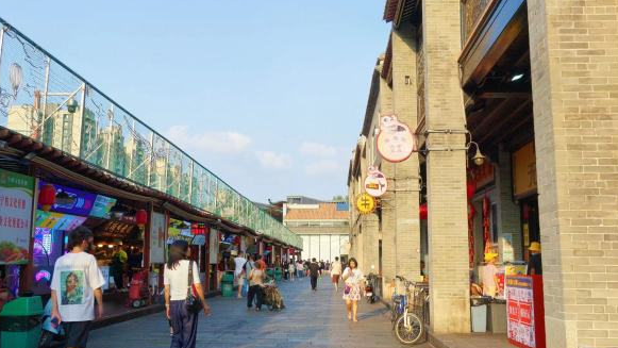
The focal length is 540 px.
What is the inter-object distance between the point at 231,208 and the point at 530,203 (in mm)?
16355

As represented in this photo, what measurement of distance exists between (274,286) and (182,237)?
6.68 m

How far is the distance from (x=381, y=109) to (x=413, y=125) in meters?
5.18

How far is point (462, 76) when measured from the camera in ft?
38.5

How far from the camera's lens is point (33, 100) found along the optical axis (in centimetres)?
1003

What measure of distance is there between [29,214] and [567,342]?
8.95 m

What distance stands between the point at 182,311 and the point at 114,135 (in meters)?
7.79

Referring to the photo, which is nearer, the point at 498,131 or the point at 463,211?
the point at 463,211

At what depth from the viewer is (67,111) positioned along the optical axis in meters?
11.3

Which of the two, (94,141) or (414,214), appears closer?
(94,141)

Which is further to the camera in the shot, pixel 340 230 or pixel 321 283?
pixel 340 230

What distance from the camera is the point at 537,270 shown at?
1031 cm

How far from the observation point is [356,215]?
41.8 meters

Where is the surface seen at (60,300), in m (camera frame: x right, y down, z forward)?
(-2.95, 1.50, 6.43)

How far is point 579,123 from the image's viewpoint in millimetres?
5339

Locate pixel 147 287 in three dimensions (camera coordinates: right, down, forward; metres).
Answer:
(-4.77, 3.36, 15.93)

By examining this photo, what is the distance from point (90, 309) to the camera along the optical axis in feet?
21.4

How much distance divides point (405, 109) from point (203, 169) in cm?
943

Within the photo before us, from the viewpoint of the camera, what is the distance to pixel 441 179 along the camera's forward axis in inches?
450

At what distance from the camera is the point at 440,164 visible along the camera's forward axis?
1146 cm

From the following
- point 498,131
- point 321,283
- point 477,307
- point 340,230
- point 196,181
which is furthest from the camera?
point 340,230

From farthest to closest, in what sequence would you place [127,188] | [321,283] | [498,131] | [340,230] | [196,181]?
[340,230] > [321,283] > [196,181] > [498,131] > [127,188]

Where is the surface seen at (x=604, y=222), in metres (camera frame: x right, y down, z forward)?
(2.91, 0.48, 5.15)
